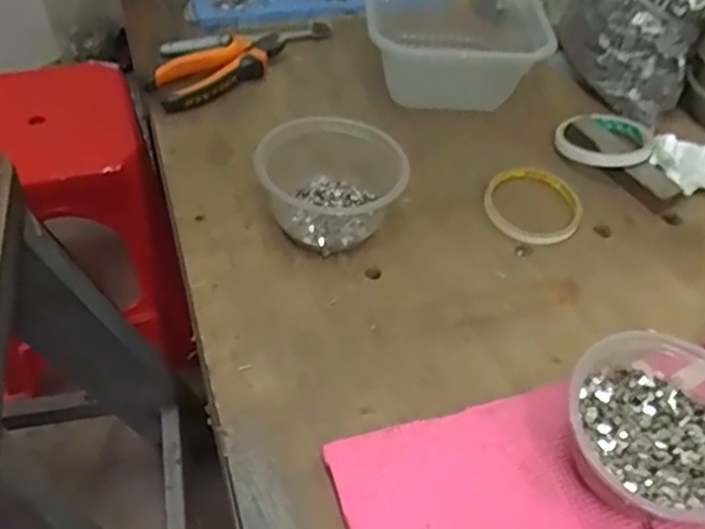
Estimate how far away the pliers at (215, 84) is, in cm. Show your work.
Edges: (154, 87), (275, 43)
Real span across the view ~ 12.7 cm
Span in the image = sqrt((275 - 154)**2 + (87 - 43)**2) = 129 px
Focal length ~ 690 px
Distance = focal length * real span / span in the image = 690 * 12.7 / 129 = 67.9 cm
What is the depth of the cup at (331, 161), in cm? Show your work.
Edges: (254, 169), (409, 169)
Real span across the view ~ 12.4 cm
Span in the image = 409 - 254 = 155 px
Distance = focal length * real span / span in the image = 690 * 12.4 / 155 = 55.2 cm
